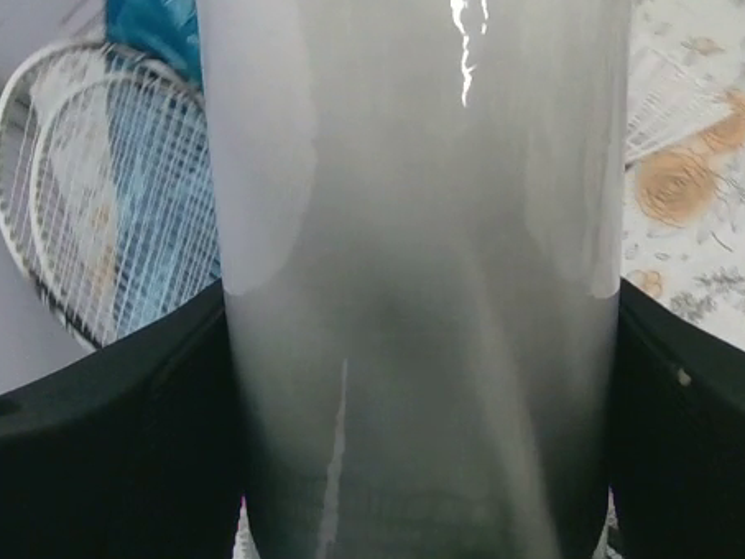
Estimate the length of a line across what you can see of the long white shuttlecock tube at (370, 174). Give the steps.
True size ≈ 5.5 cm
Opposite edges: (214, 174), (622, 174)
Size in the image = 622 − 214 = 408 px
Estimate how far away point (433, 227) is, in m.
0.084
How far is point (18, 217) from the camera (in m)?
0.497
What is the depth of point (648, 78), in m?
0.379
